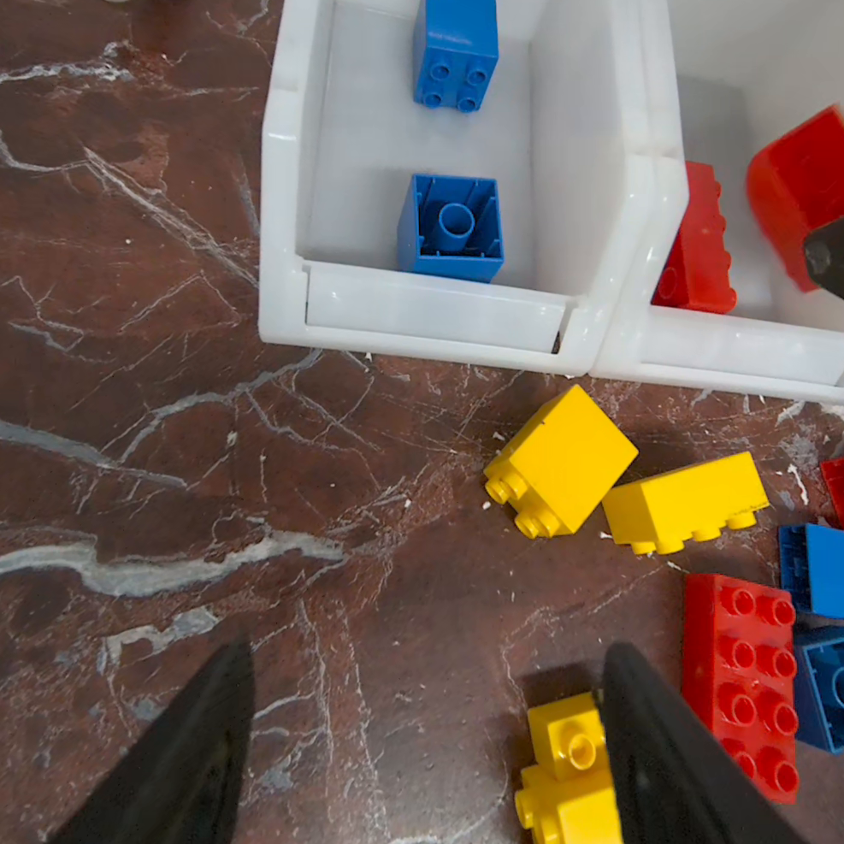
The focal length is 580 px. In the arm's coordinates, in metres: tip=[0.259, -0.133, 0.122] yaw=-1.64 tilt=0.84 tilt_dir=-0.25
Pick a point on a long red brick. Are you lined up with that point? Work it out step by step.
Long red brick: pixel (738, 683)
Going straight down, the gripper lands at: (351, 627)
Offset right in the image ≈ 0.135 m
Offset up in the image ≈ -0.018 m
Image right, in the arm's axes = (cos(yaw), sin(yaw)) = (cos(-1.64), sin(-1.64)) = (-0.069, -0.998)
Image up, in the arm's axes = (-sin(yaw), cos(yaw)) = (0.998, -0.069)
Move = offset right × image right + offset up × image up = 0.135 × (-0.069, -0.998) + (-0.018) × (0.998, -0.069) = (-0.027, -0.133) m
Target = tip + move = (0.259, -0.133) + (-0.027, -0.133) = (0.232, -0.266) m
Length of the move = √((-0.027)² + (-0.133)²) = 0.136 m
Lined up (within 0.02 m)? 0.136 ≥ 0.02, so no
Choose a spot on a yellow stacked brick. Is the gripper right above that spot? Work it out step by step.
Yellow stacked brick: pixel (569, 780)
Going straight down, the gripper lands at: (351, 627)
Offset right in the image ≈ 0.068 m
Offset up in the image ≈ -0.041 m
Image right, in the arm's axes = (cos(yaw), sin(yaw)) = (cos(-1.64), sin(-1.64)) = (-0.069, -0.998)
Image up, in the arm's axes = (-sin(yaw), cos(yaw)) = (0.998, -0.069)
Move = offset right × image right + offset up × image up = 0.068 × (-0.069, -0.998) + (-0.041) × (0.998, -0.069) = (-0.046, -0.065) m
Target = tip + move = (0.259, -0.133) + (-0.046, -0.065) = (0.213, -0.198) m
Length of the move = √((-0.046)² + (-0.065)²) = 0.080 m
Lined up (within 0.02 m)? 0.080 ≥ 0.02, so no
